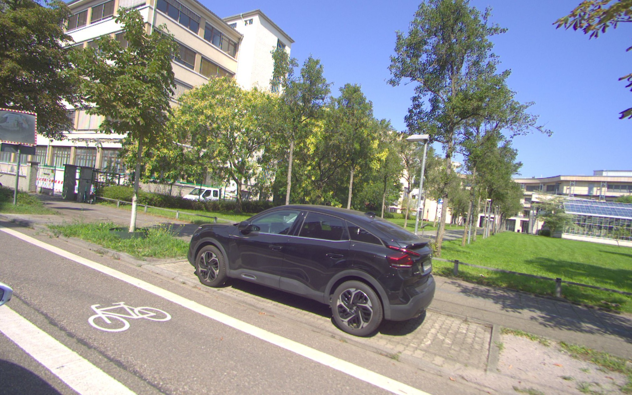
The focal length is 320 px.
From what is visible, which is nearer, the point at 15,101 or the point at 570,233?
the point at 15,101

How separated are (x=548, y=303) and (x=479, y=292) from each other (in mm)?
1377

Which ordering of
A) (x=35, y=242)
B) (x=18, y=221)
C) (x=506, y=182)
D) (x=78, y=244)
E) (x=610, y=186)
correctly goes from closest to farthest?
(x=35, y=242) → (x=78, y=244) → (x=18, y=221) → (x=506, y=182) → (x=610, y=186)

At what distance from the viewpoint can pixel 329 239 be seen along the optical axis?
14.8 ft

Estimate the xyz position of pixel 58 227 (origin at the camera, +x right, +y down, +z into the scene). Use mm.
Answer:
(-6910, 542, 8672)

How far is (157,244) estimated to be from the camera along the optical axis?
7948 millimetres

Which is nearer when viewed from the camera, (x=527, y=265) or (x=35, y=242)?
(x=35, y=242)

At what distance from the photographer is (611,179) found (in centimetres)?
7782

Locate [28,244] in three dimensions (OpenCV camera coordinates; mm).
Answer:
(-6037, 771, 6786)

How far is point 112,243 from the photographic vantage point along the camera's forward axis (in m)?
7.53

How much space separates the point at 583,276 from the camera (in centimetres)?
1071

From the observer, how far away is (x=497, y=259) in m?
12.6

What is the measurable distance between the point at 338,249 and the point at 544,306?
4.90 m

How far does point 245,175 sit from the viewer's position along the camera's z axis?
1914 cm

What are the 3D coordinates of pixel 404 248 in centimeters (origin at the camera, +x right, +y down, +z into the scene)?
(108, 50, 403)

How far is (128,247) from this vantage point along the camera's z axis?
7263mm

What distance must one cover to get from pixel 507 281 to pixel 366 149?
45.0ft

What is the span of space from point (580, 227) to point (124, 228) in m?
53.4

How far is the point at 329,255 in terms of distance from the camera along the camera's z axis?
4.33m

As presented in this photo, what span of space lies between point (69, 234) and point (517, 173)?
3407 centimetres

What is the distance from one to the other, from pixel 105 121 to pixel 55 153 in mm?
42502

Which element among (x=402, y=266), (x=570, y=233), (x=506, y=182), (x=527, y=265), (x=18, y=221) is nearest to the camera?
(x=402, y=266)

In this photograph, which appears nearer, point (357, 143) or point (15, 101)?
point (15, 101)
